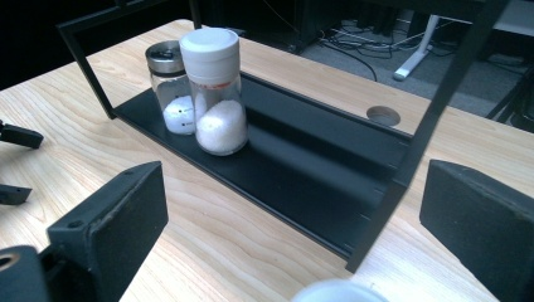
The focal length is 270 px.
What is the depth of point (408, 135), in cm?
36.1
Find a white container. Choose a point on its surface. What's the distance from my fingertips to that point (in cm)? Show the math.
Where the fingertips would meet: pixel (288, 172), depth ≈ 11.2 cm
White container: pixel (210, 44), depth ≈ 25.2 cm
Forward = object depth − fingertip depth = 25.2 − 11.2 = 14.0 cm
Right of the fingertips ≈ -6.0 cm
Down from the fingertips ≈ -10.8 cm
Straight-line distance = √(forward² + right² + down²) = √(14.0² + (-6.0)² + (-10.8)²) = 18.7 cm
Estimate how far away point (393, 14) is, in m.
2.15
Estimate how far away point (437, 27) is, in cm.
199.6
